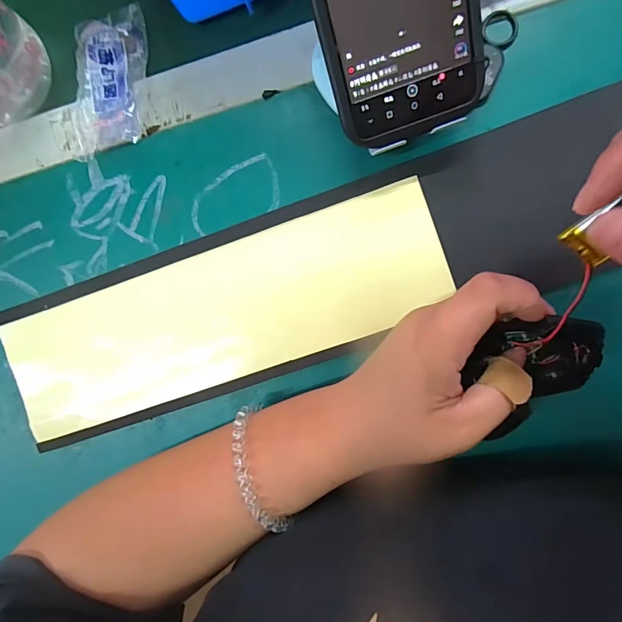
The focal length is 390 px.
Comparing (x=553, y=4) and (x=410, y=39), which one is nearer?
(x=410, y=39)

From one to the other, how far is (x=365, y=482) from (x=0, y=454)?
28.4 centimetres

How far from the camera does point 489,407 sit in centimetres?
18.5

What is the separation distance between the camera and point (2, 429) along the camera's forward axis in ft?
1.004

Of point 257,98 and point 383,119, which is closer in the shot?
point 383,119

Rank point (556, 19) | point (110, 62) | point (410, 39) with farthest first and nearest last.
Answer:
point (110, 62)
point (556, 19)
point (410, 39)

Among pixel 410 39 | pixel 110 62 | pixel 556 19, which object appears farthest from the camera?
pixel 110 62

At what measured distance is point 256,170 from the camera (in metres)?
0.274

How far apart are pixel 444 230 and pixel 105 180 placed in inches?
9.48

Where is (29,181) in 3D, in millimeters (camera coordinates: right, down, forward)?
(-203, -93, 291)

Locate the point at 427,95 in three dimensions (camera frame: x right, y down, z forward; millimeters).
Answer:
(67, -124, 224)

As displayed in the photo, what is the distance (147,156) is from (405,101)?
0.588 ft

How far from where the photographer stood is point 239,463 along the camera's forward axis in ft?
0.710

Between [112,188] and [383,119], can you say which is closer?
[383,119]

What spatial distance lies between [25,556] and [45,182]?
240 mm

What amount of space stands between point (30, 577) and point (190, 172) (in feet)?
0.830

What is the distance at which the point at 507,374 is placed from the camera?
189 millimetres

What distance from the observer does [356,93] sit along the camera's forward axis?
0.723 feet

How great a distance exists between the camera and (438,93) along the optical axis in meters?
0.224

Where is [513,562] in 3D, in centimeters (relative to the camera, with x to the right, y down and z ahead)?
(9.2, 11.4, 17.4)

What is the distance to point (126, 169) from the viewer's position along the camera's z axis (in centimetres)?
28.6

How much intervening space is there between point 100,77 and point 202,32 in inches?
3.12

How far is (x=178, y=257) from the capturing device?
0.283m
